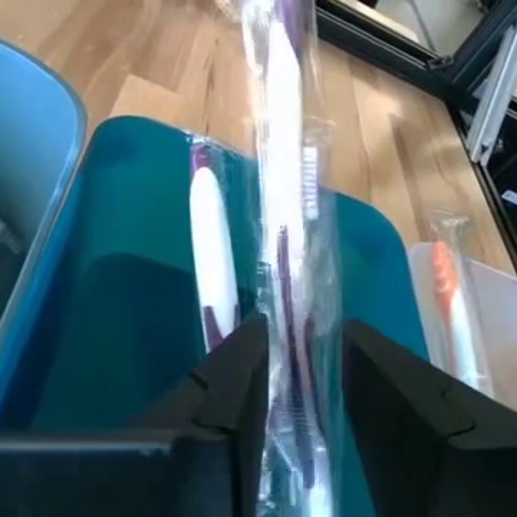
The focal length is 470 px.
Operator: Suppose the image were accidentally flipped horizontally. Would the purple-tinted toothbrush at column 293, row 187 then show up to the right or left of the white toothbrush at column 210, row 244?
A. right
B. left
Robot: B.
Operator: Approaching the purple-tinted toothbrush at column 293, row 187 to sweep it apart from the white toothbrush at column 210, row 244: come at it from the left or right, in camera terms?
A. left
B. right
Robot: A.
